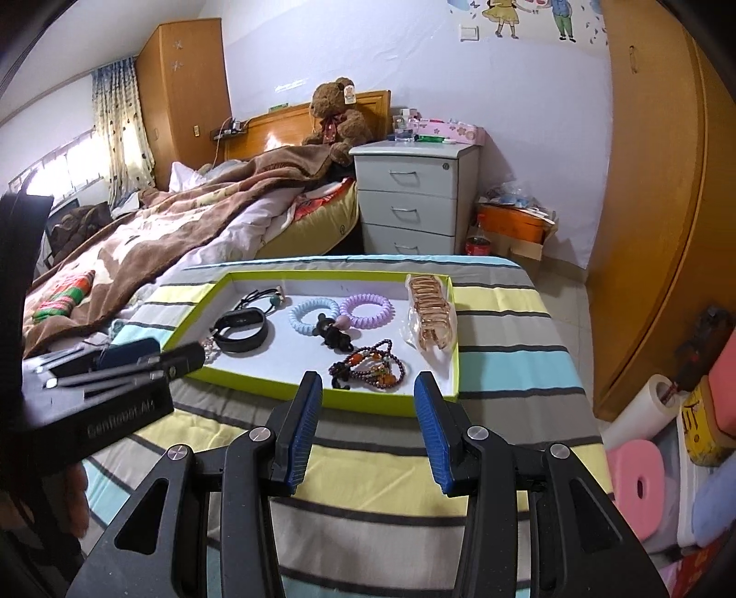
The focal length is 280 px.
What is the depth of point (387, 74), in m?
1.056
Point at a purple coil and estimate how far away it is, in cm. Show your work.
Position in the image: (382, 318)
Edges: (340, 311), (393, 311)
Apparent span = 393 - 340 = 53 px
True span ≈ 5.4 cm
Distance from the camera = focal length · true span / apparent span = 280 · 5.4 / 53 = 28.5 cm
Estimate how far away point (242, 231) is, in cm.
69.5
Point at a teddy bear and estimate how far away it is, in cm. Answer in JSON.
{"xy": [343, 129], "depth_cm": 98.4}
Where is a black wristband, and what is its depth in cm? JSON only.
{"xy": [246, 316], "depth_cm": 29.1}
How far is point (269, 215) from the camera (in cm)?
81.1
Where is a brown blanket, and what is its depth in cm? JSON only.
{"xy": [134, 250], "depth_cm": 66.2}
